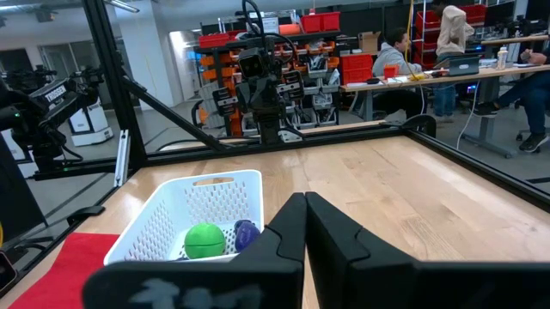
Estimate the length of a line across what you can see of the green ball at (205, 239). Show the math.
Real size: about 4.6 cm
Edges: (185, 242), (224, 238)
Size in the image = sqrt((224 - 185)^2 + (242 - 238)^2) = 39 px
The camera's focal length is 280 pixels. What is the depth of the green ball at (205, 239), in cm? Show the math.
Distance = focal length * real size / size in the image = 280 * 4.6 / 39 = 33.0 cm
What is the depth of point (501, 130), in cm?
268.9
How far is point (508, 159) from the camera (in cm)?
213.6
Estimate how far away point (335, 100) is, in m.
2.007
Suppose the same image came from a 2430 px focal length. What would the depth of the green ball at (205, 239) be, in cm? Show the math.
Distance = focal length * real size / size in the image = 2430 * 4.6 / 39 = 286.6 cm
